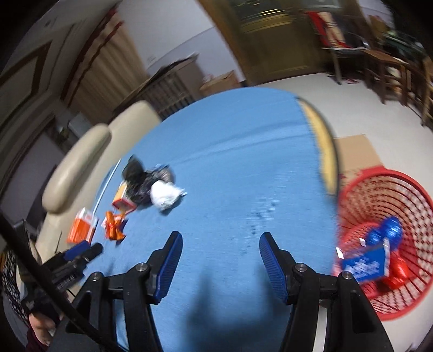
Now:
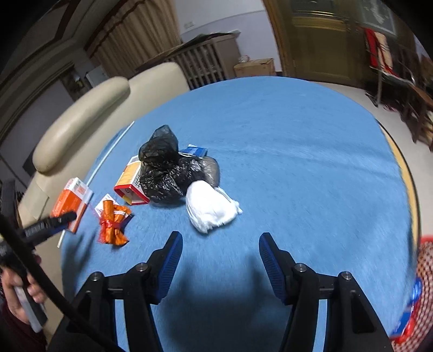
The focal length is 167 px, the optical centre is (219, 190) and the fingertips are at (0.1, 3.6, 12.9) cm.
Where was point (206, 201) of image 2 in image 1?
[161, 191]
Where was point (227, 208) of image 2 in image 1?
[175, 192]
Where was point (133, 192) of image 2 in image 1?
[125, 205]
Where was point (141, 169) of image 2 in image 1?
[127, 187]
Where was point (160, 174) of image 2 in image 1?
[137, 185]
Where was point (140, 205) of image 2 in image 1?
[131, 212]
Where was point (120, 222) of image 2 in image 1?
[118, 224]
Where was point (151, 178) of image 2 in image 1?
[132, 189]
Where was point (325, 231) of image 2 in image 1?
[235, 190]
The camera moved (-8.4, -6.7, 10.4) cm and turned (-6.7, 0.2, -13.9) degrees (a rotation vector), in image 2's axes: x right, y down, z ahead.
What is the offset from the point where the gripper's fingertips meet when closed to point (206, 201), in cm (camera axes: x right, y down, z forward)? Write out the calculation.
In image 1: (161, 191)
Lens distortion: small
Corrected for the turn = (161, 191) rotated by (6.7, -0.2, 13.9) degrees = (164, 157)
Parallax in y = 157 − 201 = -44 px
Pixels from centre = 157 − 190 = -33 px
Depth = (focal length × move down − pixels from centre × move ahead) / parallax = (167 × (-6.7) − (-33) × 10.4) / (-44) = (-1118.9 − (-343.2)) / (-44) = -775.7 / (-44) = 17.6 cm
Right of the camera ≈ -1.3 cm
Down from the camera ≈ 1.3 cm
Offset = (right, down, depth) − fingertips = (-1.3, 1.3, 17.6) − (0.1, 3.6, 12.9) = (-1.4, -2.3, 4.7) cm
Between the fingers? no
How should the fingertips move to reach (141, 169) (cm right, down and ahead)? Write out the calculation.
In image 1: (127, 187)
Lens distortion: too large to triangulate
Depth by eye ≈ 23.8 cm
Right of the camera ≈ -12.2 cm
Down from the camera ≈ -3.2 cm
Offset = (right, down, depth) − fingertips = (-12.2, -3.2, 23.8) − (0.1, 3.6, 12.9) = (-12.3, -6.8, 10.9) cm
Between the fingers? no
